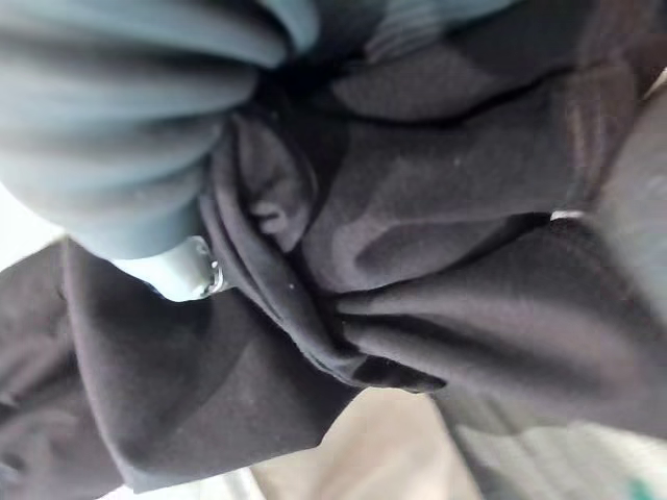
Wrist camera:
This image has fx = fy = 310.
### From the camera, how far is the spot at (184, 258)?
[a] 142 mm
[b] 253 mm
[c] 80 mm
c

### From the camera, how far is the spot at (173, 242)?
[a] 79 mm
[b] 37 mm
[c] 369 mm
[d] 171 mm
a

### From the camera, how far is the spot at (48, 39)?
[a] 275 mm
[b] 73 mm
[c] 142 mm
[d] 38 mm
d

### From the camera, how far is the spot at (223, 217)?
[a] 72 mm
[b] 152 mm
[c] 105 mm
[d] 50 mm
a

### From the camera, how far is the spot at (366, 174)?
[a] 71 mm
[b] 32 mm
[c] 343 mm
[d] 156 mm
a

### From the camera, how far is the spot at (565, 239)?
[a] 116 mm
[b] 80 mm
b

